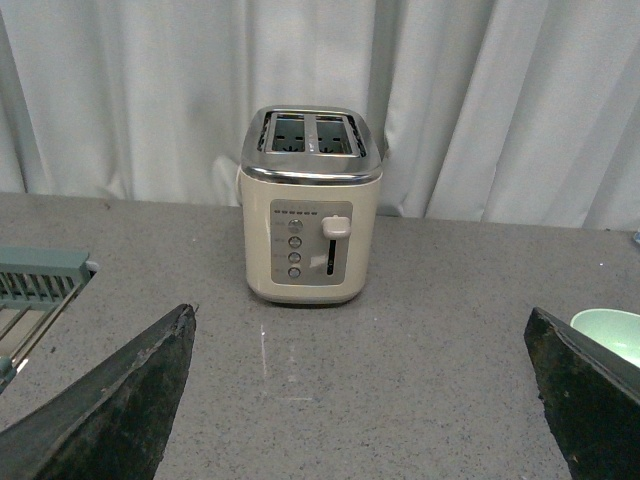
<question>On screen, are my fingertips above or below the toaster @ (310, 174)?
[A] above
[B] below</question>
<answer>[B] below</answer>
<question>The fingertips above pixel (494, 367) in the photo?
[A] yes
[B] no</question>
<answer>[A] yes</answer>
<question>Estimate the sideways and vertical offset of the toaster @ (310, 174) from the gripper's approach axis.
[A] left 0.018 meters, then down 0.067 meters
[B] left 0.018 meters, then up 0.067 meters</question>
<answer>[A] left 0.018 meters, then down 0.067 meters</answer>
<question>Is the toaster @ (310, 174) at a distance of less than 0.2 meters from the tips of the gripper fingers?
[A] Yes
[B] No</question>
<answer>[B] No</answer>
